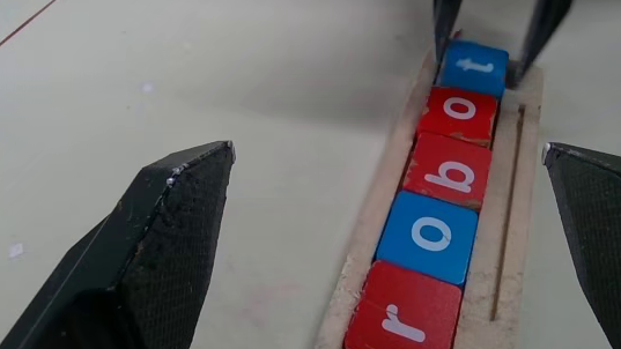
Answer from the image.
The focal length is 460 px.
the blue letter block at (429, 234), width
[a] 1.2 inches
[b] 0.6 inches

a

